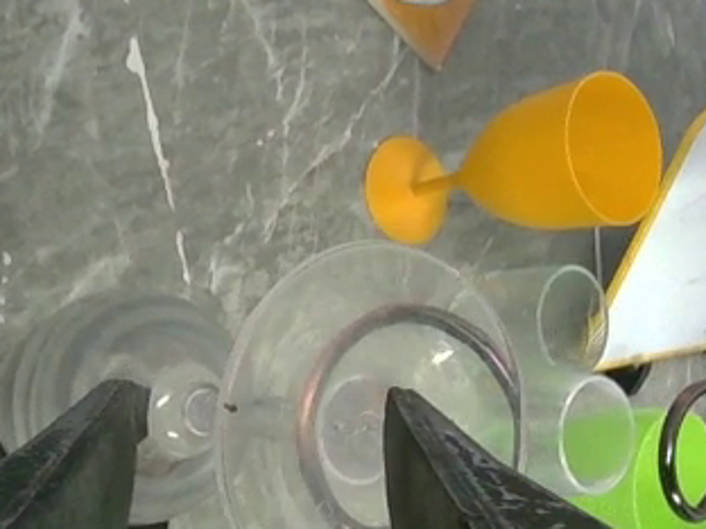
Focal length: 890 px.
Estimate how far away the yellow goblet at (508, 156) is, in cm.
55.1
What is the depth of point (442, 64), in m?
0.631
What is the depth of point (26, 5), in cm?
46.6
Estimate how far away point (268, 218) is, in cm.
54.5
